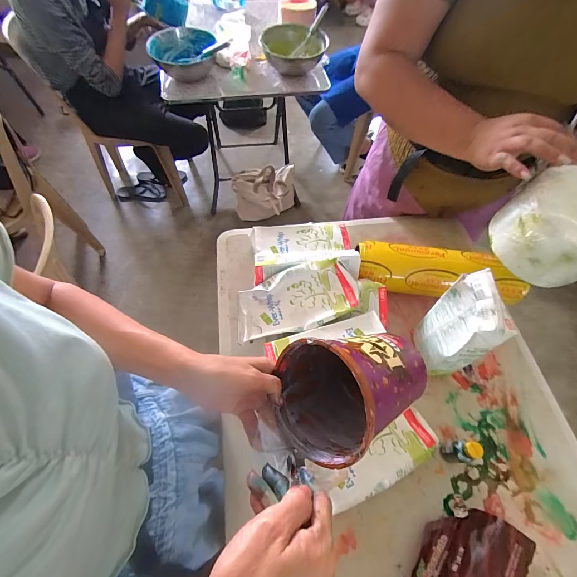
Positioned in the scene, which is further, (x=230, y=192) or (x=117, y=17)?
(x=230, y=192)

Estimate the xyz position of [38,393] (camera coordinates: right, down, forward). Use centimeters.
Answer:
(-16.9, 7.1, 21.6)

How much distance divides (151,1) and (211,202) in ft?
2.66

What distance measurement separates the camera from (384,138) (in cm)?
73.0

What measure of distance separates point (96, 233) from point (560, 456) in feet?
5.89

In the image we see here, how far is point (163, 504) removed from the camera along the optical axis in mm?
335

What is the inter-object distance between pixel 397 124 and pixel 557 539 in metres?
0.70

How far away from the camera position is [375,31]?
516 millimetres

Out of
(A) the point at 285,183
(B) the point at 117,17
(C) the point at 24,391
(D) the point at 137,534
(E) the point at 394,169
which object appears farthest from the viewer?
(A) the point at 285,183

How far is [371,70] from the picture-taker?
551 millimetres

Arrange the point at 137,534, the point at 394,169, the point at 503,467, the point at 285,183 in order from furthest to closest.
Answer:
the point at 285,183 → the point at 394,169 → the point at 503,467 → the point at 137,534

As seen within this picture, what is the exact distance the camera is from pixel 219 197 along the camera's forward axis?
5.504ft

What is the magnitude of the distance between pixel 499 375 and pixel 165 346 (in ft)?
1.93

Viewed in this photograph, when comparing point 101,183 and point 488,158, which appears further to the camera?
point 101,183

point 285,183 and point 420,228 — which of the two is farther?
point 285,183

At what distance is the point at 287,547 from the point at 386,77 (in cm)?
64.9

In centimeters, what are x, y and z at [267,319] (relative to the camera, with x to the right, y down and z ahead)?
(-3.7, 5.3, 54.7)

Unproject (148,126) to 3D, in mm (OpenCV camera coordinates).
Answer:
(-602, -695, 1368)

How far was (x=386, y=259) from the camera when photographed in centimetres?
60.8

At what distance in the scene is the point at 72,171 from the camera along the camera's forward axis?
5.693 feet

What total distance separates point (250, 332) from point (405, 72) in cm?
49.9

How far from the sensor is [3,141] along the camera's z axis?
1003 millimetres

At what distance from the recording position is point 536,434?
0.54 meters
